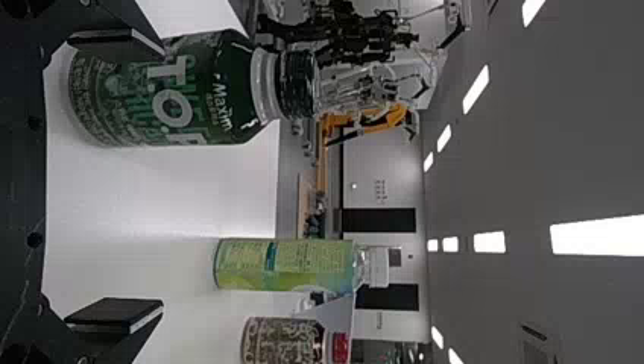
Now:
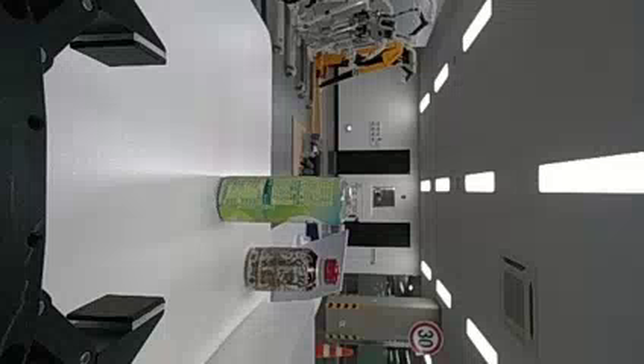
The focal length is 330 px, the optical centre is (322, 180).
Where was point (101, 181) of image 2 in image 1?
[76, 246]
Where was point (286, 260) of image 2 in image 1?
[289, 334]
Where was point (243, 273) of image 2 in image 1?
[240, 349]
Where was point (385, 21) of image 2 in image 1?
[388, 86]
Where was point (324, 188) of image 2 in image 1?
[334, 253]
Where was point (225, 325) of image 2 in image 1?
out of view
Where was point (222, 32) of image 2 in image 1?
hidden
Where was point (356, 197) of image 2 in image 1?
[368, 262]
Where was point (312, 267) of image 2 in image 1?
[318, 343]
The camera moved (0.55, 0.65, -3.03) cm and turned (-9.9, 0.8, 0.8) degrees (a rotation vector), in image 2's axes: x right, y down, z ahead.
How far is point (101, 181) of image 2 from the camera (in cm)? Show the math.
Match in image 1: (76, 246)
Lens distortion: small
Without the rotation = (76, 246) rotated by (9.9, -0.8, -0.8) degrees = (74, 192)
Disparity in x = 74 − 101 = -27 px
Pixels from centre = 74 − 322 = -248 px
Depth = (focal length × move right − pixels from centre × move ahead) ÷ disparity = (330 × 0.55 − (-248) × (-3.03)) ÷ (-27) = (181.5 − 751.44) ÷ (-27) = -569.94 ÷ (-27) = 21.1 cm
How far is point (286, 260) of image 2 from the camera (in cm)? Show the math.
Match in image 1: (289, 334)
Lens distortion: small
Without the rotation = (289, 334) rotated by (9.9, -0.8, -0.8) degrees = (288, 270)
Disparity in y = 270 − 260 = 10 px
Pixels from centre = 270 − 180 = 90 px
Depth = (focal length × move down − pixels from centre × move ahead) ÷ disparity = (330 × 0.65 − 90 × (-3.03)) ÷ 10 = (214.5 − (-272.7)) ÷ 10 = 487.2 ÷ 10 = 48.7 cm
